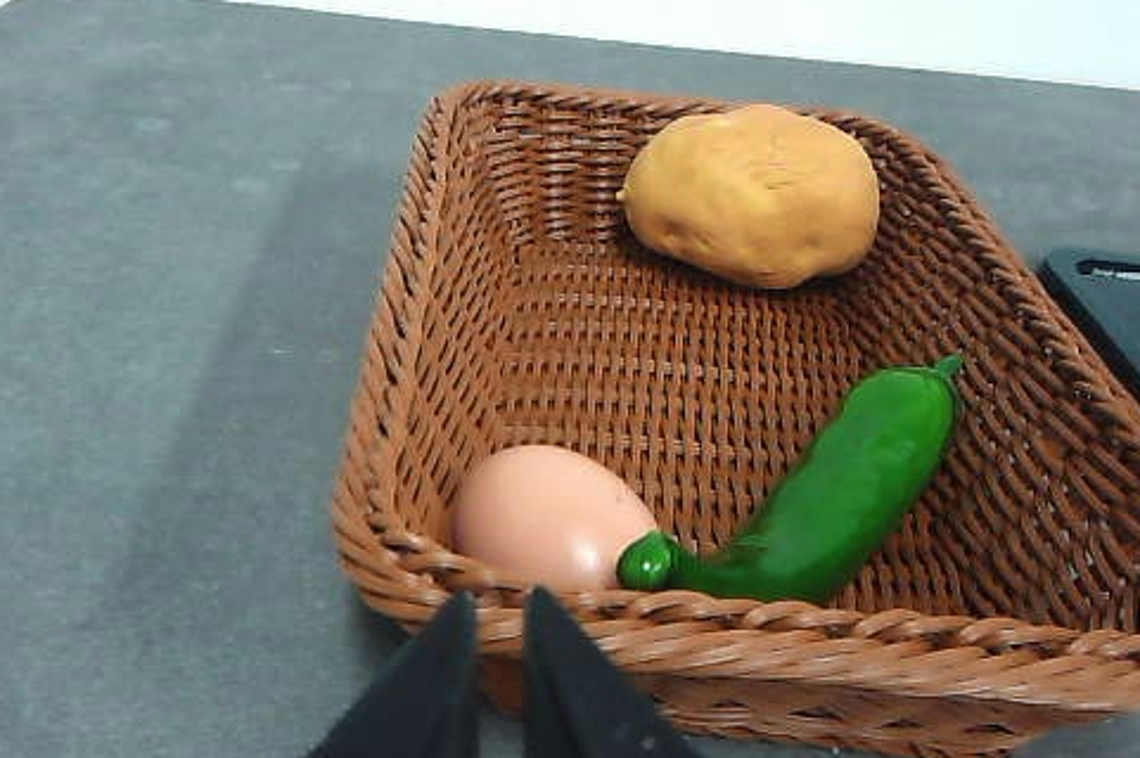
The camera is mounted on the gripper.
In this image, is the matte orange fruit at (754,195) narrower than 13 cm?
yes
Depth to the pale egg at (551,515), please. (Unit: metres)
about 0.244 m
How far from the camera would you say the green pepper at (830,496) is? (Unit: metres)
about 0.277 m
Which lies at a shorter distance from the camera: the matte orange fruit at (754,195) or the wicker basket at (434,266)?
the wicker basket
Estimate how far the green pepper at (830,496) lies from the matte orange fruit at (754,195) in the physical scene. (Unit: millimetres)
about 138 mm
